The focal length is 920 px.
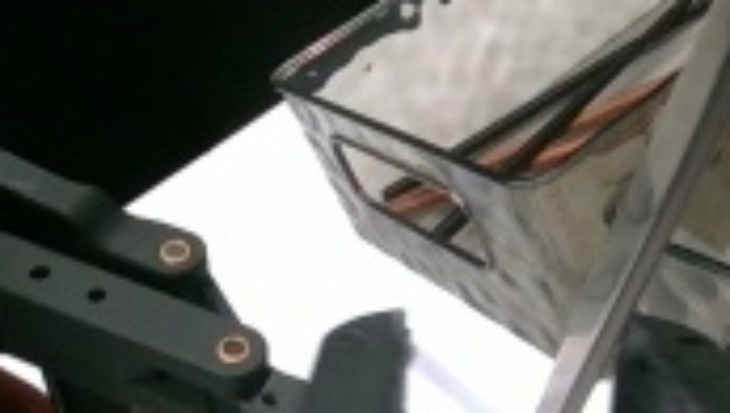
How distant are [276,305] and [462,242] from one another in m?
0.095

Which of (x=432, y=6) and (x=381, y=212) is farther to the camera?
(x=432, y=6)

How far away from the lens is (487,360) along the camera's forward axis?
29.6 centimetres

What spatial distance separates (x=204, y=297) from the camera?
5.97 inches

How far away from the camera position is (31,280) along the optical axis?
14.5cm

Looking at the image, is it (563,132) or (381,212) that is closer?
(381,212)

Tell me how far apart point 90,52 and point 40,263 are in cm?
59.6

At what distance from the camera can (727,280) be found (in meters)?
0.175

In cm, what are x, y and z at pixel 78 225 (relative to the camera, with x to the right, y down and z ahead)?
(-4.6, 0.3, 15.2)

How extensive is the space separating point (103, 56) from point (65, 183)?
58.7 centimetres

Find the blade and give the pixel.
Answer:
(677, 166)

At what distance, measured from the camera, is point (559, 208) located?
0.233 m

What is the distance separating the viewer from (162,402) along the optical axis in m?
0.147

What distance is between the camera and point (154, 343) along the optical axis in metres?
0.138

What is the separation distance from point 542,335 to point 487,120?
148mm

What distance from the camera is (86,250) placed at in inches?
6.01

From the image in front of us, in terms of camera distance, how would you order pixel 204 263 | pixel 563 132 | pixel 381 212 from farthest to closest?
pixel 563 132 → pixel 381 212 → pixel 204 263

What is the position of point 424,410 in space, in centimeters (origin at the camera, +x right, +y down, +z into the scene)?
(1.9, 6.6, 28.9)
